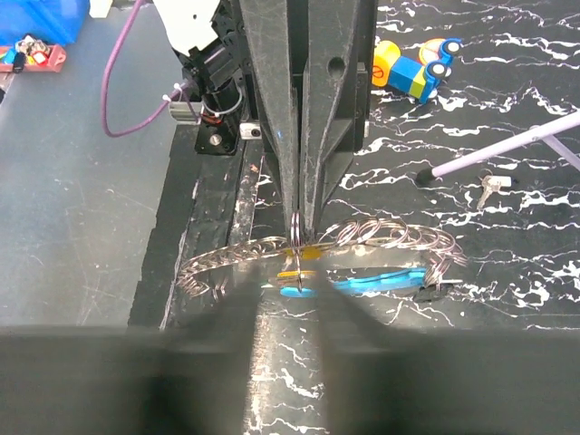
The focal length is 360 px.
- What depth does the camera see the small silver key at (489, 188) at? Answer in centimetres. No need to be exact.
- 50 centimetres.
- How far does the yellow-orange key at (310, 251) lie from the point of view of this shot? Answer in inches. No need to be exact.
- 6 inches.
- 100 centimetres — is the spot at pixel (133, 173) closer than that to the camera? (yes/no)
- Yes.
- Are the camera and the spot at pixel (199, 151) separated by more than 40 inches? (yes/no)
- No.
